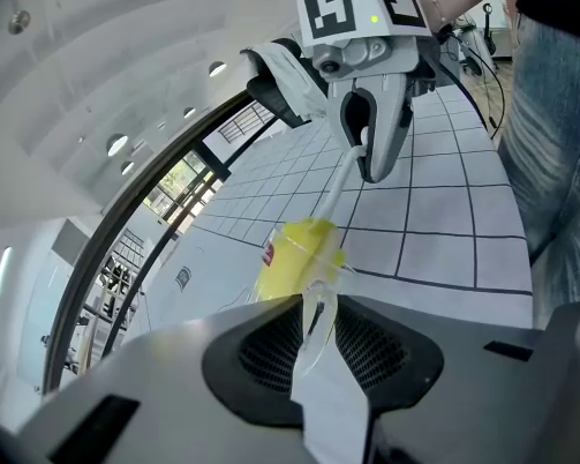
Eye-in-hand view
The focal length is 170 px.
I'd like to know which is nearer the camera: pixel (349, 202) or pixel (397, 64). pixel (397, 64)
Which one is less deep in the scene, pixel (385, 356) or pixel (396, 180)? pixel (385, 356)
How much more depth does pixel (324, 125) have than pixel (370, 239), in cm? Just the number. 29.9
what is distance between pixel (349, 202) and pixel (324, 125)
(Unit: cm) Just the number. 38.7
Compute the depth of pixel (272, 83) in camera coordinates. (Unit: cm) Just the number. 59.4
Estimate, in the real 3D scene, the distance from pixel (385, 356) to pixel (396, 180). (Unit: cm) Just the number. 21.3
